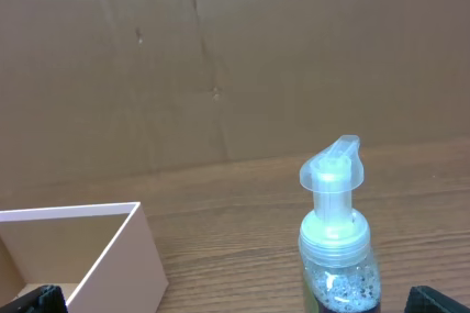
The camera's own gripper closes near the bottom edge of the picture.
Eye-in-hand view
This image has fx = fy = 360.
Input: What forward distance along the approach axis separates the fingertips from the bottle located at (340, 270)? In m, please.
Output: ~0.091 metres
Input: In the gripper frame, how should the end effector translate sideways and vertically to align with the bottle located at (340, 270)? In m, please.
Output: Right: 0.063 metres and down: 0.062 metres
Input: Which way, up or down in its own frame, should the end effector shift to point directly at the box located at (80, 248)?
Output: Down
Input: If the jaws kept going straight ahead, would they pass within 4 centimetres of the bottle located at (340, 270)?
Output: No
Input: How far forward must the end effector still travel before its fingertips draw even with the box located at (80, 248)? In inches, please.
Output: ~9.6 inches
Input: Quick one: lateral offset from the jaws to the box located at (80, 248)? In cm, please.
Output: Left: 16.2 centimetres
